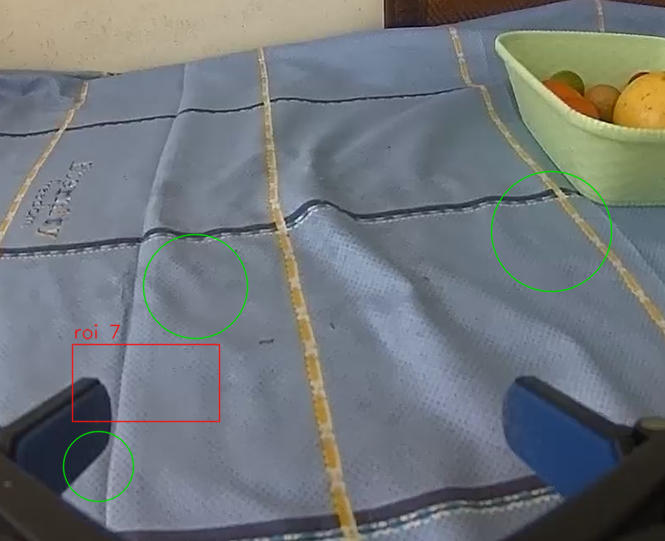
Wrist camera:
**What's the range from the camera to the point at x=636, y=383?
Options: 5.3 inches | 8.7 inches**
8.7 inches

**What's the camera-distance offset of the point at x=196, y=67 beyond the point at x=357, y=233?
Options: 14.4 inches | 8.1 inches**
8.1 inches

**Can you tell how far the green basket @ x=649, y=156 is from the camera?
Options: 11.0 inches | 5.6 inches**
11.0 inches

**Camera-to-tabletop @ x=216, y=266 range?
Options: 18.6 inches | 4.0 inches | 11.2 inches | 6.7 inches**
11.2 inches

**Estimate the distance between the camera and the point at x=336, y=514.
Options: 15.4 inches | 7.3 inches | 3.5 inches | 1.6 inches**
7.3 inches

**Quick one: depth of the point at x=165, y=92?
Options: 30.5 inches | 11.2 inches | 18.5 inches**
18.5 inches

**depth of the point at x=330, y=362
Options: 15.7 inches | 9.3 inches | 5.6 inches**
9.3 inches

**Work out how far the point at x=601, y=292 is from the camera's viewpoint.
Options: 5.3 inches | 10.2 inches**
10.2 inches

